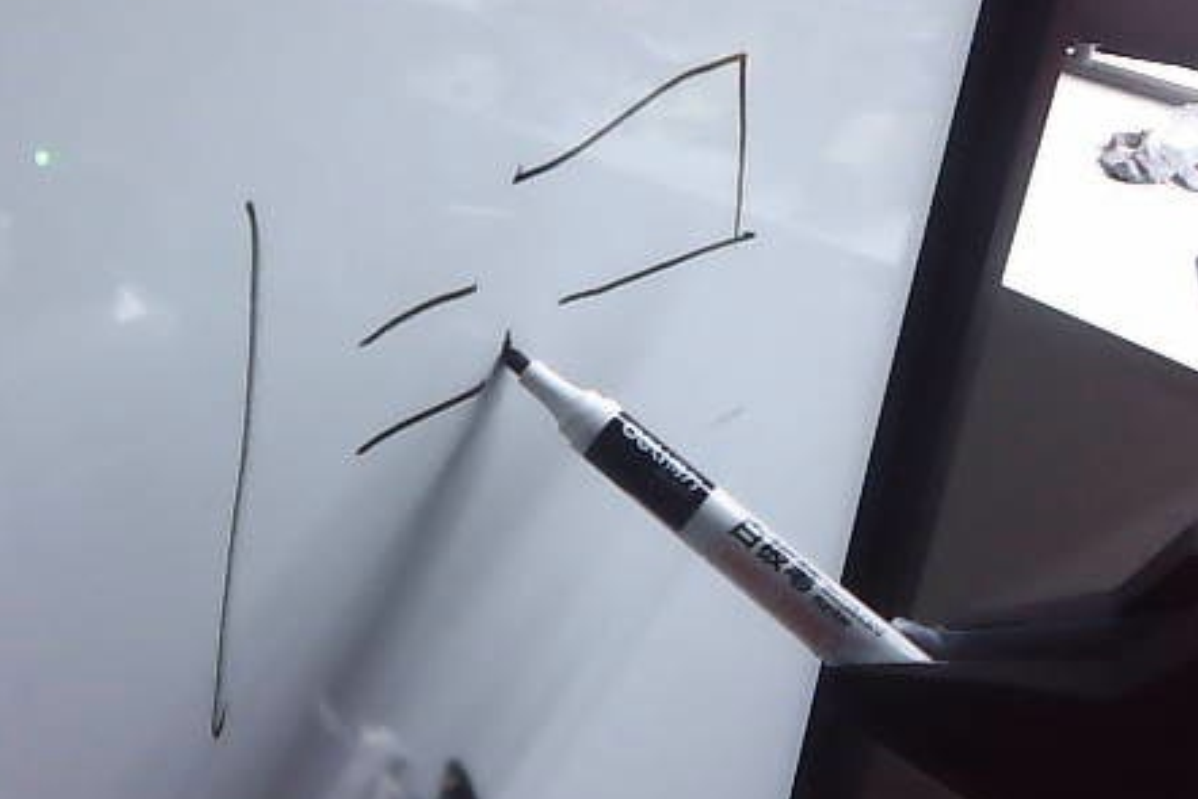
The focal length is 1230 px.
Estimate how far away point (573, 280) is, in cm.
30.6
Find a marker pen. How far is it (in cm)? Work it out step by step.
Pixel: (806, 599)
Opposite edges: (504, 357), (881, 662)
Span in the image = √((881 - 504)² + (662 - 357)²) = 485 px
True span ≈ 11.0 cm
Distance from the camera = focal length × true span / span in the image = 1230 × 11.0 / 485 = 27.9 cm
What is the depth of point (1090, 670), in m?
0.242
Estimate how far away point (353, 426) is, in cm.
27.2
